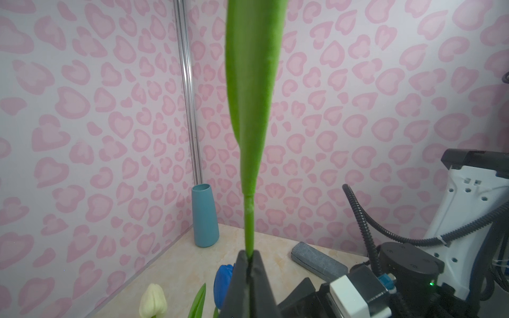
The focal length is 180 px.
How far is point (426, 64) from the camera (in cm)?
50.0
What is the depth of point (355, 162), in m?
0.623
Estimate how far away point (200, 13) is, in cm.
71.7
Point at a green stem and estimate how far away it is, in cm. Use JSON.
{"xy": [250, 198], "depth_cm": 8.2}
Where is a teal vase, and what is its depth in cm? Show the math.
Location: (205, 226)
Endpoints: (192, 216), (216, 214)
Span in the image = √((216 - 192)² + (216 - 214)²) = 24 px
Physical span ≈ 8.6 cm
Depth = focal length · physical span / span in the image = 180 · 8.6 / 24 = 64.5 cm
